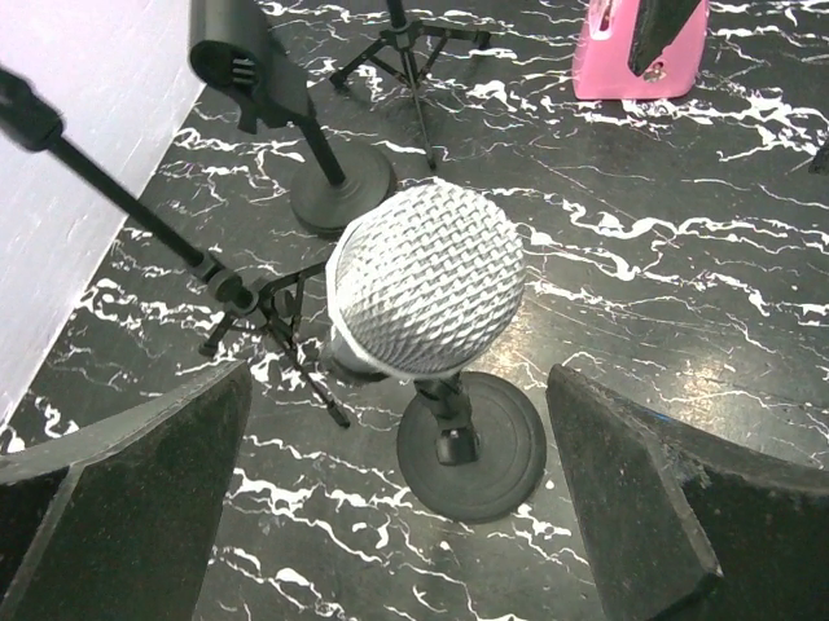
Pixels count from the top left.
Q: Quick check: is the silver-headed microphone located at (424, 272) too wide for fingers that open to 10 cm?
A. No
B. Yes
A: A. No
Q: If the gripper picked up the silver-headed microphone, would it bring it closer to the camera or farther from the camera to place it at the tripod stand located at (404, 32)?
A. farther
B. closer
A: A. farther
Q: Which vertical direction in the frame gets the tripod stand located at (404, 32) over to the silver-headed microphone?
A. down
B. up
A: A. down
